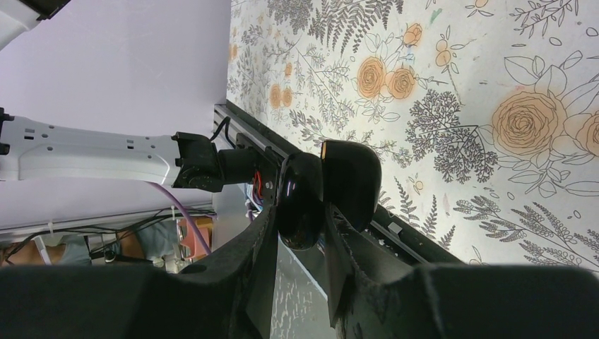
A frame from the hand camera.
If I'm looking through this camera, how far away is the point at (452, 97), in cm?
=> 22.7 cm
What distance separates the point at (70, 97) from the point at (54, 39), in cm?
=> 11.2 cm
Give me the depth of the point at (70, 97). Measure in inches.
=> 25.1 in
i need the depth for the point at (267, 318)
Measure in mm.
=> 99 mm
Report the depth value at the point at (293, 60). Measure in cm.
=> 42.7 cm
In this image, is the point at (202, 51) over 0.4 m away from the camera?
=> Yes
